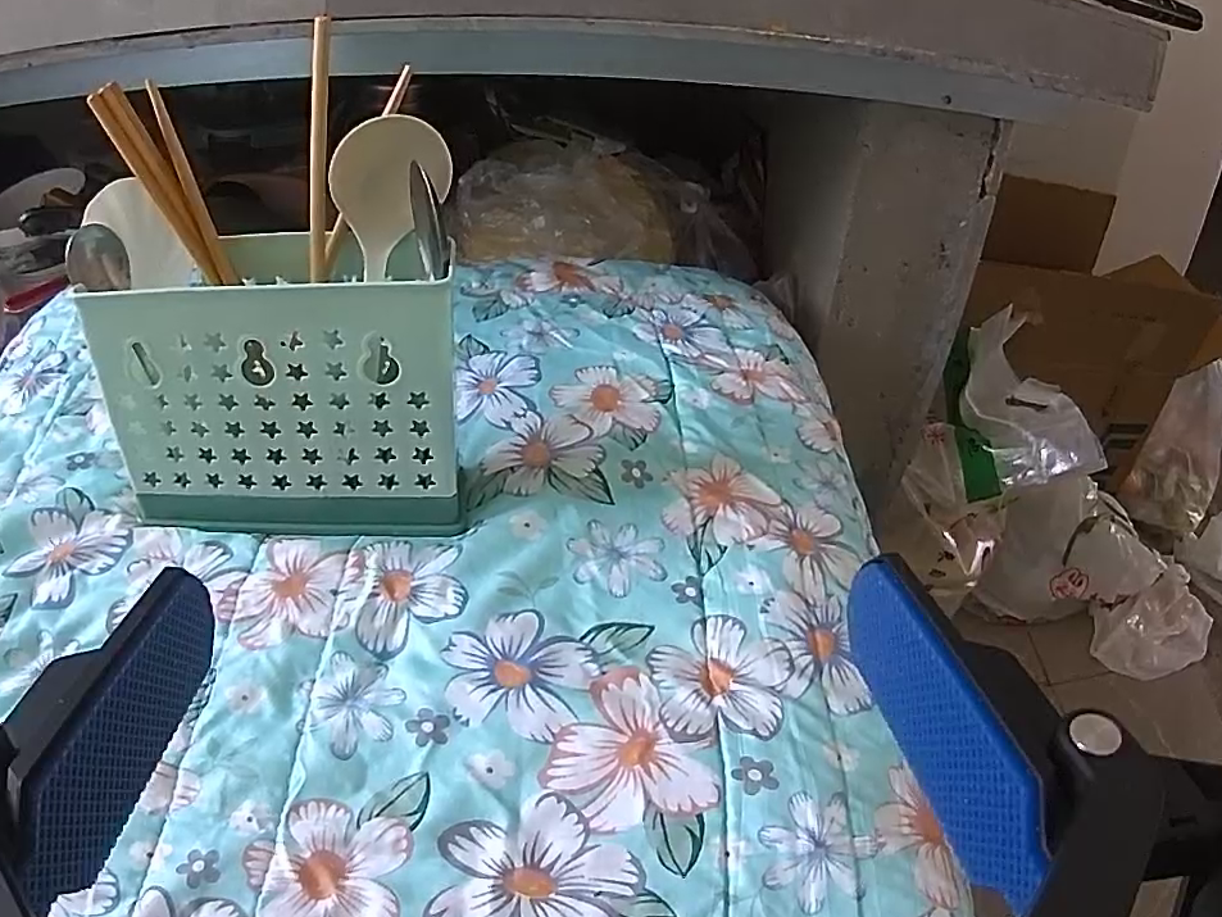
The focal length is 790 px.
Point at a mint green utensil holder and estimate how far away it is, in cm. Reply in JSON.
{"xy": [272, 393], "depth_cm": 35.7}
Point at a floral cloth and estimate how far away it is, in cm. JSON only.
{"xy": [535, 726], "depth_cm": 30.0}
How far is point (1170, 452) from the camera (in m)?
1.013
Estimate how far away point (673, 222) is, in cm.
74.7
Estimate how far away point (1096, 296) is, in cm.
78.8
